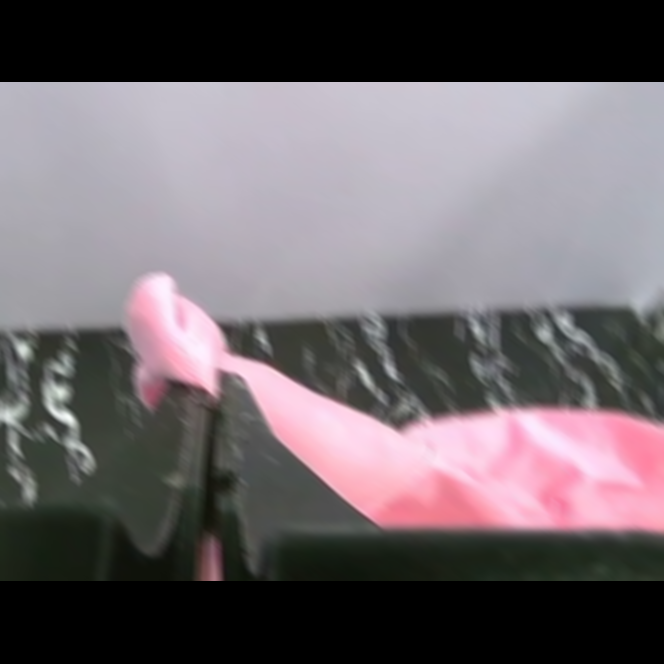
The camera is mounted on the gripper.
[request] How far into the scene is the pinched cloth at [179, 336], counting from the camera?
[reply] about 0.14 meters
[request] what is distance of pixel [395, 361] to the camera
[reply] about 0.84 meters
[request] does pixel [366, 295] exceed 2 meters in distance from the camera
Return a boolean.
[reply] false
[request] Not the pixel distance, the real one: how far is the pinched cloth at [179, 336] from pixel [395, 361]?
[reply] about 0.71 meters
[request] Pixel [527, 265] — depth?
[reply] about 0.90 meters
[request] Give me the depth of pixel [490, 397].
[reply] about 0.84 meters
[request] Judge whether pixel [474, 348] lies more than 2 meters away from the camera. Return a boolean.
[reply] false
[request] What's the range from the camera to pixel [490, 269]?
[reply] about 0.88 meters
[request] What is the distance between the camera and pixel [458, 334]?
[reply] about 0.90 meters
